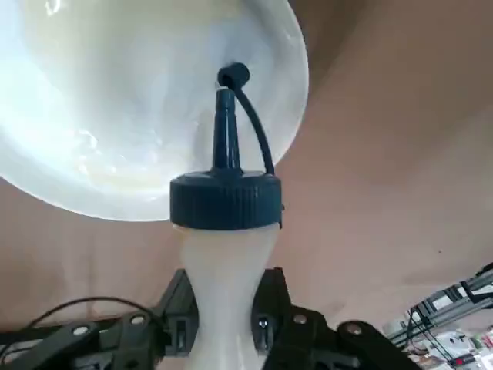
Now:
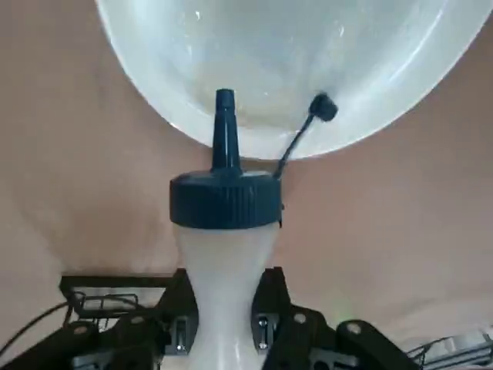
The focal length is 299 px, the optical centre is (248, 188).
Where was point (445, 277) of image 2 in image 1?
[349, 282]
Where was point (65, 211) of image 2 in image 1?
out of view
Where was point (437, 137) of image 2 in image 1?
[307, 181]
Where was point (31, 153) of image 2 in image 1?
out of view
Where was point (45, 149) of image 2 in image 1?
out of view
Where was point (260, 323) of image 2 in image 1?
on the gripper
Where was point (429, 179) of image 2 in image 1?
[311, 212]
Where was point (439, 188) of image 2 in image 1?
[321, 217]
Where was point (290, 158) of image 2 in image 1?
hidden
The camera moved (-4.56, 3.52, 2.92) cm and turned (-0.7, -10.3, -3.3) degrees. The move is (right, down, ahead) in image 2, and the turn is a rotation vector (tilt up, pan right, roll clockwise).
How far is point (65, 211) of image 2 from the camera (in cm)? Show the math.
Same point in image 1: out of view, so can't triangulate
Estimated depth ≈ 26.5 cm
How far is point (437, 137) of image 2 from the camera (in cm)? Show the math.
Same point in image 1: (307, 181)
Lens distortion: small
Corrected for the turn = (307, 181) rotated by (0.7, 10.3, 3.3) degrees = (366, 182)
Shift in x = 366 − 437 = -71 px
Pixels from centre = 366 − 248 = 118 px
Depth = (focal length × move right − pixels from centre × move ahead) ÷ shift = (299 × (-4.56) − 118 × 2.92) ÷ (-71) = (-1363.44 − 344.56) ÷ (-71) = -1708 ÷ (-71) = 24.1 cm
